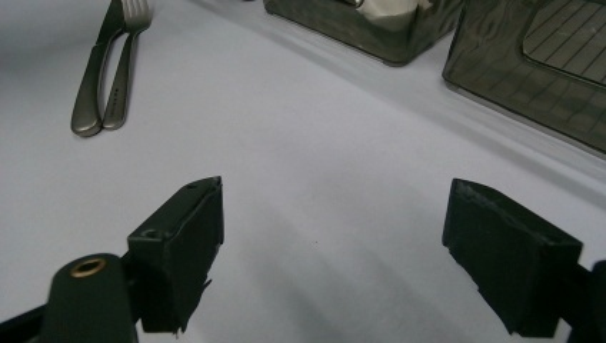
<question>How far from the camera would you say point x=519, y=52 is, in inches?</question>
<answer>~5.9 inches</answer>
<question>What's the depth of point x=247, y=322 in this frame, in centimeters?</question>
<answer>~11.7 centimeters</answer>
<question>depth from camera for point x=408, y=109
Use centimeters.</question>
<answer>~18.1 centimeters</answer>
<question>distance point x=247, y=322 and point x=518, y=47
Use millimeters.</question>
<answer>~173 millimeters</answer>
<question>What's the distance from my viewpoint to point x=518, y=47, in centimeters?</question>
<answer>~14.8 centimeters</answer>
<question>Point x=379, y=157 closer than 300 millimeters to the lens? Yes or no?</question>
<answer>yes</answer>
